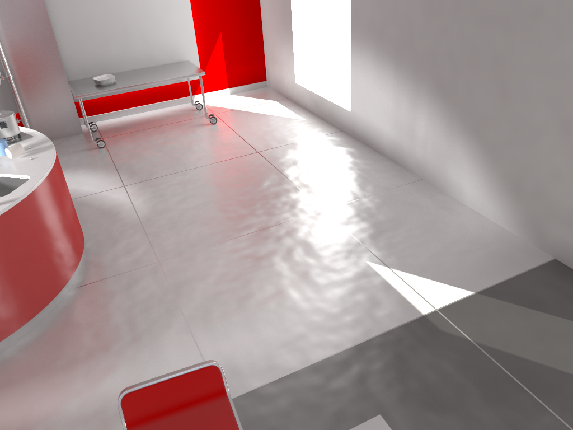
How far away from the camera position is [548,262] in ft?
11.9

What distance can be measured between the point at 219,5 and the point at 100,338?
5183 mm

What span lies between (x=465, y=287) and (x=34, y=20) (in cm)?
542

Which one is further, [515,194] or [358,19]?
[358,19]

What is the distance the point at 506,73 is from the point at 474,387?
87.5 inches

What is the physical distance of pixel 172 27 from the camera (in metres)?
6.43

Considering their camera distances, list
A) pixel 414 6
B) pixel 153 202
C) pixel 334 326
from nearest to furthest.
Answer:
1. pixel 334 326
2. pixel 414 6
3. pixel 153 202

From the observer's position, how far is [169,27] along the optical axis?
641 cm

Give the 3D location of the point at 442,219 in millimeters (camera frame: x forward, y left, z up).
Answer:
(4207, -1321, -36)

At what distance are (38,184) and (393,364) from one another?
2535 mm

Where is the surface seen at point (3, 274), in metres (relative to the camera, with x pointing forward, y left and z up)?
(3.05, 1.74, -0.37)

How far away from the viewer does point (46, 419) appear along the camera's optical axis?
274 centimetres

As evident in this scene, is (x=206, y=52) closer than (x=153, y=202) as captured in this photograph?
No

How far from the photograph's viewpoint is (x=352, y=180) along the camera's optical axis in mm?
4909

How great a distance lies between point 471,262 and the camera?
12.1 ft

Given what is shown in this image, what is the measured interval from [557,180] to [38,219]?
354 cm

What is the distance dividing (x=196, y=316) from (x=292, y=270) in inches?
31.5

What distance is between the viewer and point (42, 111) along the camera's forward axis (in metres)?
6.13

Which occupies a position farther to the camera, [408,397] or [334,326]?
[334,326]

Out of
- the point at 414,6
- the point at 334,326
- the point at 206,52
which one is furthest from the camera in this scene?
the point at 206,52

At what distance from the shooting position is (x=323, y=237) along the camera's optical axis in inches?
161

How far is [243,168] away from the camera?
528 centimetres

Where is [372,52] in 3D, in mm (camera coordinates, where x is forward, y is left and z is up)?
(4989, -869, 1629)
